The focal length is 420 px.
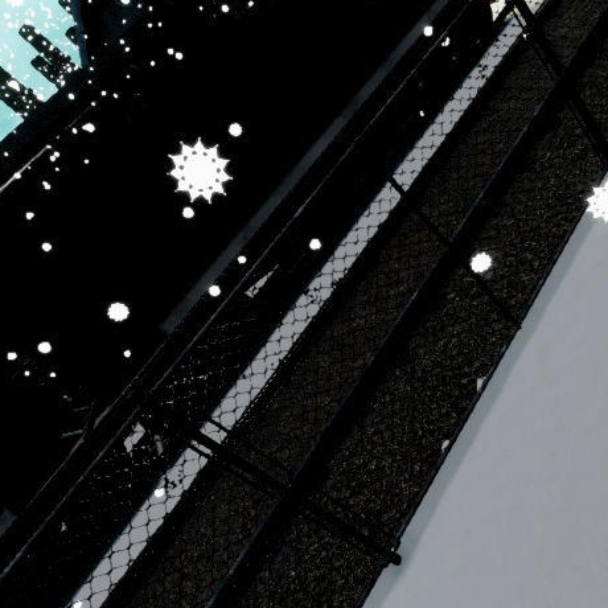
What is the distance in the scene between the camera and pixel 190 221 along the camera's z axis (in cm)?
769

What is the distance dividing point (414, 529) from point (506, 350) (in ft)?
5.36

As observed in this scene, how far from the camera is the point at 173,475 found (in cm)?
719

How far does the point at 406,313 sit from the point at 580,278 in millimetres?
1746

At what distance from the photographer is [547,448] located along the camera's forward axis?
283cm

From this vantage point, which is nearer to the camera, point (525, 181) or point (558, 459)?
point (558, 459)

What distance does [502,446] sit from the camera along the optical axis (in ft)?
9.89

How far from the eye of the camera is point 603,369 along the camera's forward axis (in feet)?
9.54

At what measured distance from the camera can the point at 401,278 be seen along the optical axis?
222 inches

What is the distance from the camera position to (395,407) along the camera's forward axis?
3949 mm

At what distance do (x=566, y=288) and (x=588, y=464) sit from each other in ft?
4.97

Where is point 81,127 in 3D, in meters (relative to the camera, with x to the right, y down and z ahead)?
(-10.56, -8.46, 21.65)

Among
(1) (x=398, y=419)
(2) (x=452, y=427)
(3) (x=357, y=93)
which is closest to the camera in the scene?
(2) (x=452, y=427)

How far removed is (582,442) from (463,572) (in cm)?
120

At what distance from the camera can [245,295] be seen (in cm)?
818

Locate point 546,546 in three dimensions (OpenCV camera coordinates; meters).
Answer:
(1.55, 1.54, 2.52)

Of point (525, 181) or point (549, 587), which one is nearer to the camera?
point (549, 587)

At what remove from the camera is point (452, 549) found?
9.29 feet

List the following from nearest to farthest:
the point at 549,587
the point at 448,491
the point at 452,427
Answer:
the point at 549,587 → the point at 448,491 → the point at 452,427

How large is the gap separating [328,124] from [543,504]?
7773 mm

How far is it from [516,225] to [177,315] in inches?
216

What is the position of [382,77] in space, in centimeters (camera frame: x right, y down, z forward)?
(169, -477, 888)

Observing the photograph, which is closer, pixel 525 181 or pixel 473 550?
pixel 473 550
